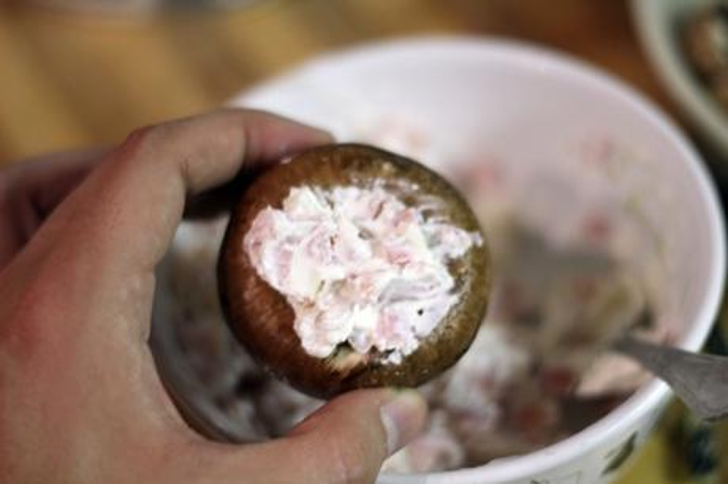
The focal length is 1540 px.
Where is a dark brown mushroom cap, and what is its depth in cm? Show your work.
Position in the image: (273, 309)
Edge pixels: (222, 290), (488, 261)
Span in the image = √((488 - 222)² + (290 - 261)²) = 268 px
Physical span ≈ 5.7 cm
Distance = focal length × physical span / span in the image = 1540 × 5.7 / 268 = 32.8 cm
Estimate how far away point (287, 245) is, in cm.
32.5
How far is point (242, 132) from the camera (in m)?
0.346
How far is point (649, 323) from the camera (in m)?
0.391
